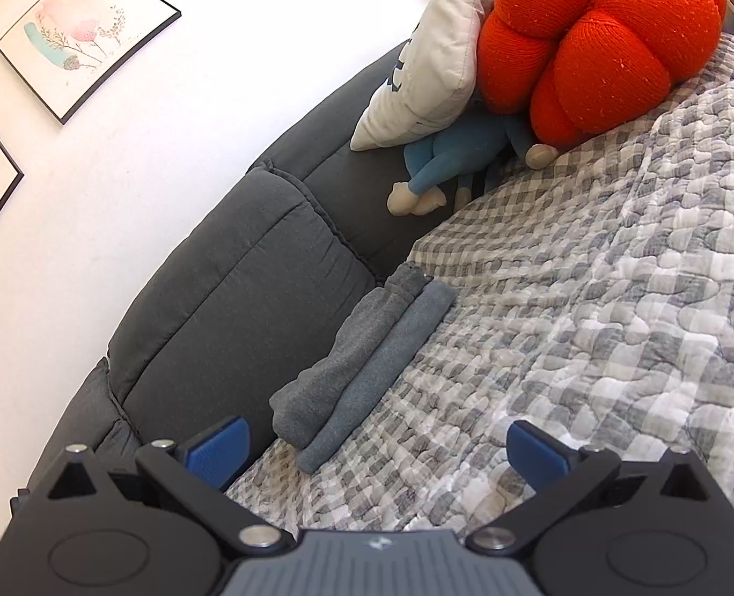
Question: From the viewpoint of this shot, is point (707, 369) under 4 centimeters away? Yes or no?
Answer: No

Question: Depth of point (95, 351) from the viewer in centimeters?
Answer: Around 84.8 centimeters

Question: If I'm looking through this camera, how far away is point (527, 54) in centimeters?
Answer: Around 38.0 centimeters

Question: Which is nearer to us in this shot, point (53, 427) or point (629, 173)?
Answer: Point (629, 173)

Question: In this picture, how far from the camera is point (122, 362) in centimeters?
Answer: Around 72.7 centimeters

Question: Point (601, 198) is how far from the camera in centimeters?
Answer: Around 28.3 centimeters

Question: Please give distance of point (122, 362) from point (53, 427). Give it in centimeters.
Answer: Around 42.1 centimeters

